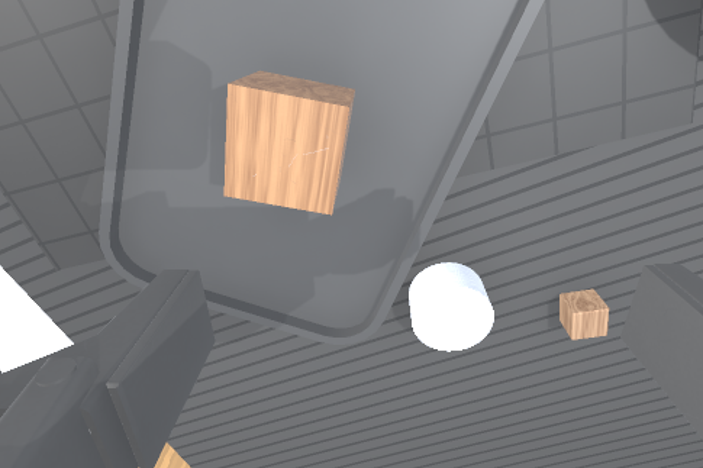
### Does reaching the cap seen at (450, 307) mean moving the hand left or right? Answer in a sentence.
In the photo, the cap seen at (450, 307) is found to the right of the gripper.

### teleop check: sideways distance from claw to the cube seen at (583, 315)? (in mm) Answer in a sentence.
The lateral shift required before the jaws line up with the cube seen at (583, 315) is 109mm right.

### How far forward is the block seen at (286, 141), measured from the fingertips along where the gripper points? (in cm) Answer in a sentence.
To be level with the block seen at (286, 141), the gripper must still advance 8.3cm.

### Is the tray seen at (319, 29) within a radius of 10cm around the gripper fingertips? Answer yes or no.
No

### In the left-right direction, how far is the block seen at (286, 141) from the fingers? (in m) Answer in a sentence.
The lateral shift required before the jaws line up with the block seen at (286, 141) is 0.042m left.

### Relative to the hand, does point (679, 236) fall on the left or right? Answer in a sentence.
The side of the gripper that point (679, 236) is on is the right.

